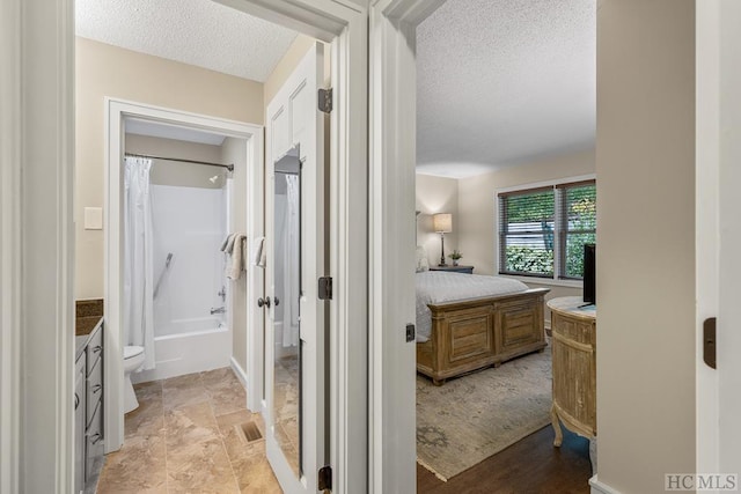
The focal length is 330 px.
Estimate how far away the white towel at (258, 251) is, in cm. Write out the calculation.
Endpoints: (260, 236), (257, 266)
True size ≈ 19.9 cm
Size in pixels = √((260 − 257)² + (266 − 236)²) = 30 px
Distance = focal length × true size ÷ size in pixels = 330 × 19.9 ÷ 30 = 218.9 cm
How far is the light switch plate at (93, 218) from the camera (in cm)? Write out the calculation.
Endpoints: (93, 206), (93, 230)
True size ≈ 14.2 cm
Size in pixels = 230 − 206 = 24 px
Distance = focal length × true size ÷ size in pixels = 330 × 14.2 ÷ 24 = 195.2 cm
